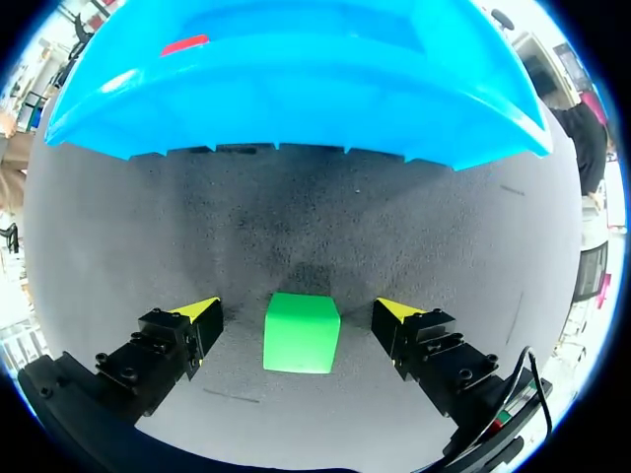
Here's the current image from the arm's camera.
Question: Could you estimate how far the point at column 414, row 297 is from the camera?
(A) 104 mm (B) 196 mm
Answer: (A) 104 mm

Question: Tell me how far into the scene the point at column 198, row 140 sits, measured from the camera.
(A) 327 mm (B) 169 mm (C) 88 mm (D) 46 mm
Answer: (C) 88 mm

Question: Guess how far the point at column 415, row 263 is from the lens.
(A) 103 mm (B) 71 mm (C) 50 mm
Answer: (A) 103 mm

